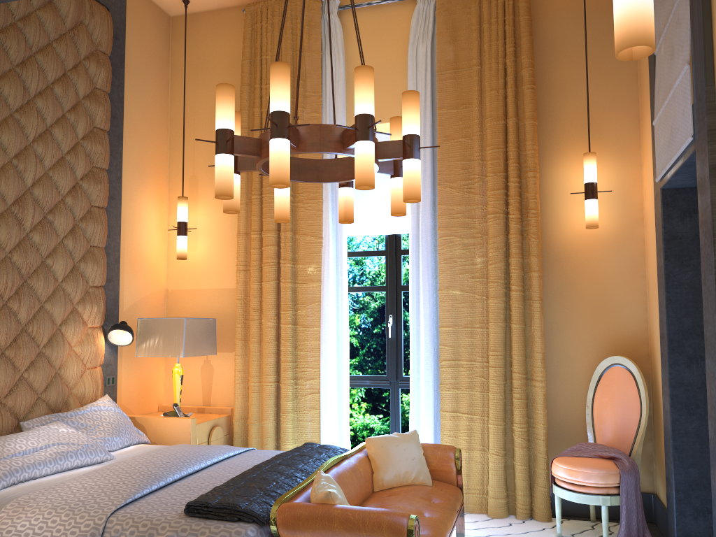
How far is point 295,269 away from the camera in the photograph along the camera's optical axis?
500 centimetres

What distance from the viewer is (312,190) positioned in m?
4.99

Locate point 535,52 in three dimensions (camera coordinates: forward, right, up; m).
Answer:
(4.73, 1.35, 1.74)

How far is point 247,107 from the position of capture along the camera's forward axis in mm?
5177

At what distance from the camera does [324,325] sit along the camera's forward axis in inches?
192

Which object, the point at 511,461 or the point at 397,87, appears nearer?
the point at 511,461

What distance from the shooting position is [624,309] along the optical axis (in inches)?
174

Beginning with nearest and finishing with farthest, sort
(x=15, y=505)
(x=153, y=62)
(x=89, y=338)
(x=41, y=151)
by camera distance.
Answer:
(x=15, y=505)
(x=41, y=151)
(x=89, y=338)
(x=153, y=62)

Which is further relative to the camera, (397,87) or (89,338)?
(397,87)

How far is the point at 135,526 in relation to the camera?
2658 mm

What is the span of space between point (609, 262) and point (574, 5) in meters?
1.96

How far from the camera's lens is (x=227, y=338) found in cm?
528

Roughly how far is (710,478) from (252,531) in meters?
2.59

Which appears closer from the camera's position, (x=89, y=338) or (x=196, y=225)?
(x=89, y=338)

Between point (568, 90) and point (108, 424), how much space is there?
406 cm

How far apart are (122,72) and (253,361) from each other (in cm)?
251

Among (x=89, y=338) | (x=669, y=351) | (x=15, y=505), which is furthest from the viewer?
(x=89, y=338)

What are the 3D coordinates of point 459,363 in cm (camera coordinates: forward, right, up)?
(459, 75, -61)

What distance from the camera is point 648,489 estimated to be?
4.30 m

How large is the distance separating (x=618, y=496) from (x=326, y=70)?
3.78m

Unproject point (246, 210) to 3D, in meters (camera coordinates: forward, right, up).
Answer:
(5.13, -0.92, 0.59)

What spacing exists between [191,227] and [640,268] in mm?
3649

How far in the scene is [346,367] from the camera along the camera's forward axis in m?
4.89
